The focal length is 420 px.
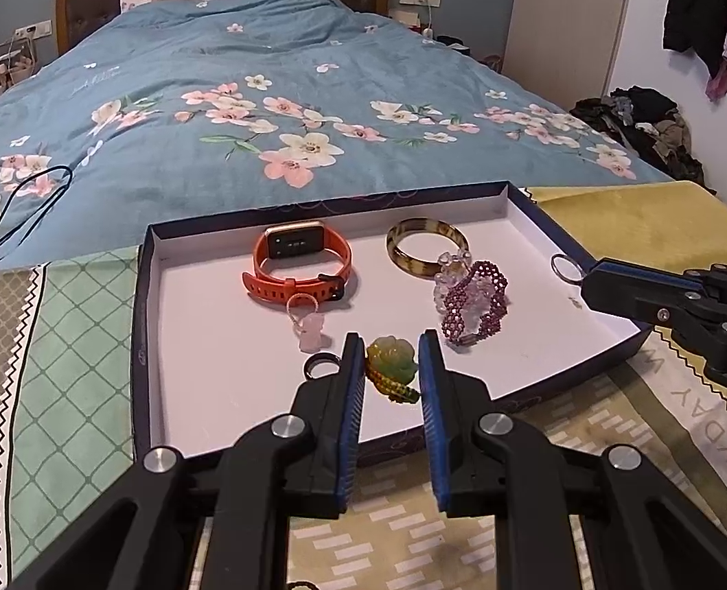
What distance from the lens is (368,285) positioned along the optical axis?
283mm

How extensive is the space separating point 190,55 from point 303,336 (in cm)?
101.6

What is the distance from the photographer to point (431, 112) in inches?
32.42

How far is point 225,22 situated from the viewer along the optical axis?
135.4 cm

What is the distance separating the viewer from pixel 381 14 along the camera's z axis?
185.0cm

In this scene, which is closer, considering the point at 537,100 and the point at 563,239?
the point at 563,239

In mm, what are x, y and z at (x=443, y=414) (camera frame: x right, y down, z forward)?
(17, 26, 87)

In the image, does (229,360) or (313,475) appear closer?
(313,475)

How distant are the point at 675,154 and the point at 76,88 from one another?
6.536ft

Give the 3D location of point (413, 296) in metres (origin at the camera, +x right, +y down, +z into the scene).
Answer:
(0.033, 0.001, 0.279)

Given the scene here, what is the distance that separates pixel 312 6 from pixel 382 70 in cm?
82.8

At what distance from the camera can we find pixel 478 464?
7.6cm

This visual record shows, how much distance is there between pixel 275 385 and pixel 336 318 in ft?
0.198

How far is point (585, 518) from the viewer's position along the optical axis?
2.61 inches

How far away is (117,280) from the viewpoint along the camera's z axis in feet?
0.873

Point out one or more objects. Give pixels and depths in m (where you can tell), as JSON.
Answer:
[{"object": "shallow white tray", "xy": [220, 344], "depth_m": 0.237}, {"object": "pink charm", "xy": [309, 327], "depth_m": 0.243}, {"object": "purple bead bracelet", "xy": [476, 304]}, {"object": "orange watch", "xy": [297, 263], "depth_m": 0.293}, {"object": "green flower pendant", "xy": [390, 359], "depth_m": 0.125}, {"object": "black ring", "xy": [320, 365]}]

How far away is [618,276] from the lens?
0.152 metres

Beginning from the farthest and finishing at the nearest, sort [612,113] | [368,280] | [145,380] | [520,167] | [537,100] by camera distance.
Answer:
[612,113] → [537,100] → [520,167] → [368,280] → [145,380]
